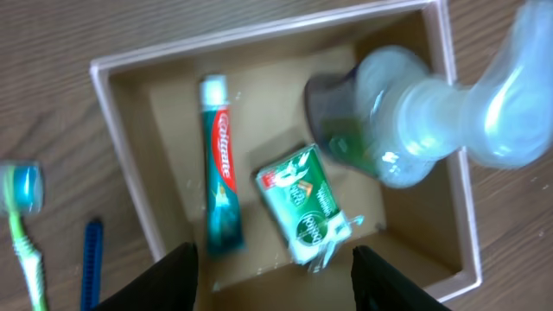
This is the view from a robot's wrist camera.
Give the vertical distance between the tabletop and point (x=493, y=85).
6.5 inches.
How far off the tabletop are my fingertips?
6.2 inches.
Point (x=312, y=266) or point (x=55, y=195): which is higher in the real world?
Point (x=312, y=266).
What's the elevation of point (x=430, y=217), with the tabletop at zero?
2.8 inches.
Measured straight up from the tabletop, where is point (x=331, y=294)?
2.5 inches.
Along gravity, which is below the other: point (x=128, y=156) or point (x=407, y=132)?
Point (x=128, y=156).
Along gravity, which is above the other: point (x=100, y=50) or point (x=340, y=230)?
Point (x=340, y=230).
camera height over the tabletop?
9.7 inches.
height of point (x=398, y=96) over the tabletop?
4.8 inches.
